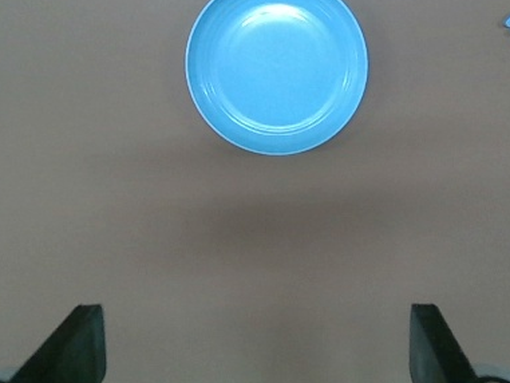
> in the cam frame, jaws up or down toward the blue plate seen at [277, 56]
up
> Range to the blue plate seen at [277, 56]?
0.581 metres
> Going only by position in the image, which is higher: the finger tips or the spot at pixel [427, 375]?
the finger tips
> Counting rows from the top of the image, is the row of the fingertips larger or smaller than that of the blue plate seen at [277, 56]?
larger
